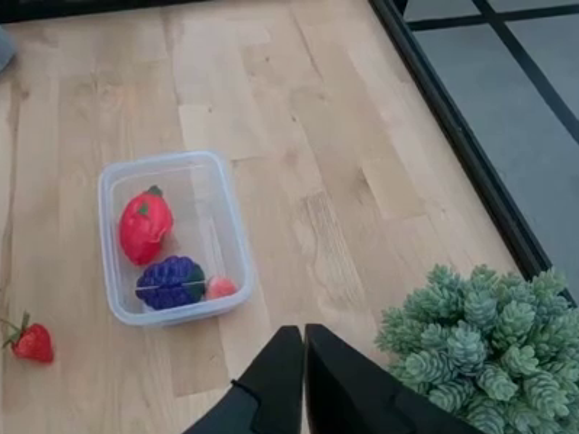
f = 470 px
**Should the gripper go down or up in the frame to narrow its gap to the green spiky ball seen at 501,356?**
Down.

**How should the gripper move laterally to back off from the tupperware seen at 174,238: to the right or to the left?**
Right.

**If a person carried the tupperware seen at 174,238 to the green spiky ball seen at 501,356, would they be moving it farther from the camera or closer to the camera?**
Closer.

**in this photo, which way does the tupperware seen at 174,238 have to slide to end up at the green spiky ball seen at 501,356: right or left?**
Right.

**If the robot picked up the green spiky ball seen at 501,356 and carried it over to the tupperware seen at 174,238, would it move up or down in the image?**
Up.

